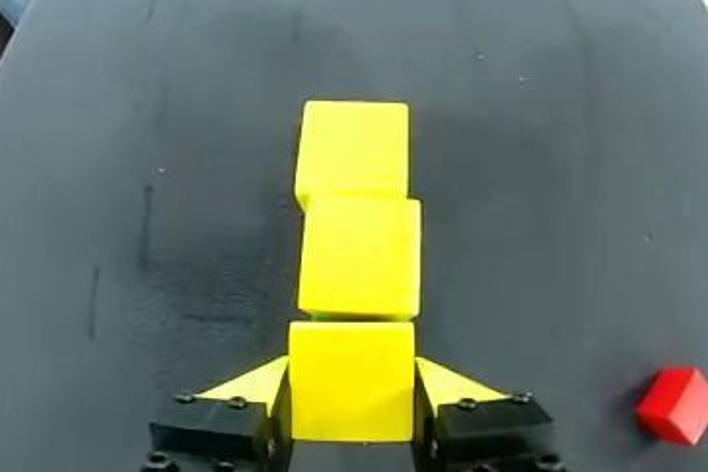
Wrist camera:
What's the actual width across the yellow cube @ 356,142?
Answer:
~3.0 cm
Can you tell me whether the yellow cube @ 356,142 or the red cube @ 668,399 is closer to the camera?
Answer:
the yellow cube
